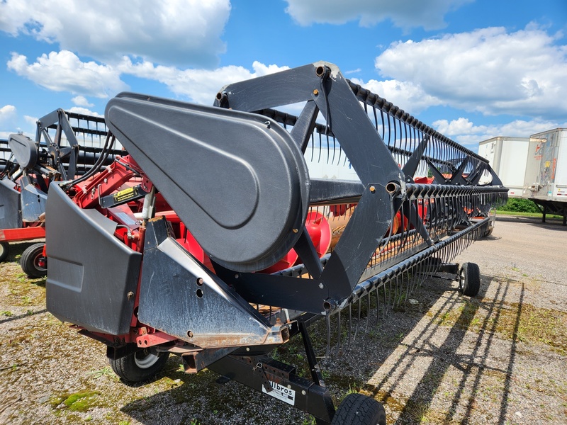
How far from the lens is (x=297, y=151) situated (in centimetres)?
148

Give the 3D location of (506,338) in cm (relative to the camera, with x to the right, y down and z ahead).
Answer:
(246, 139, 417)

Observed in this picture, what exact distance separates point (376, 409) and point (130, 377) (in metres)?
1.88

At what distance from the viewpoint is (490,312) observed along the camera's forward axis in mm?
5008

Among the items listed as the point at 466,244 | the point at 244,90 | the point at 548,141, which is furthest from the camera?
the point at 548,141

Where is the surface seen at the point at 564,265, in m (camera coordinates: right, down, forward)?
(6.12, 1.15, 8.23)

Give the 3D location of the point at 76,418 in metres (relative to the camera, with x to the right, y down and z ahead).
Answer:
(-1.39, 1.38, 2.54)

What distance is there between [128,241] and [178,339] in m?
0.60

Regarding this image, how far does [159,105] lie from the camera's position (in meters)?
1.80

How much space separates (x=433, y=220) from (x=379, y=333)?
1.64m

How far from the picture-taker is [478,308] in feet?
16.8

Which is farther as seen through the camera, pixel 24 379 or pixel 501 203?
pixel 501 203

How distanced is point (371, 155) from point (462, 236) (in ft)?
10.7

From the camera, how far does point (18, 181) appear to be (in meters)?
6.83

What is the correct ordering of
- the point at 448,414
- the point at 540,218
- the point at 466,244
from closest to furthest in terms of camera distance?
1. the point at 448,414
2. the point at 466,244
3. the point at 540,218

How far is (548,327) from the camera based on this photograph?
456 centimetres

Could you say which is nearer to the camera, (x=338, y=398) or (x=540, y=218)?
(x=338, y=398)

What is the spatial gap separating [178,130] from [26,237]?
613cm

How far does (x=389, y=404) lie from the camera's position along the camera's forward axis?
2.80 m

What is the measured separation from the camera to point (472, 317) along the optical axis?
477 centimetres

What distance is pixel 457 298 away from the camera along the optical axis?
552 cm

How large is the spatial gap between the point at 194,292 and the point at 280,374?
0.70 metres

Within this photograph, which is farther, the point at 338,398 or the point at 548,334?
the point at 548,334
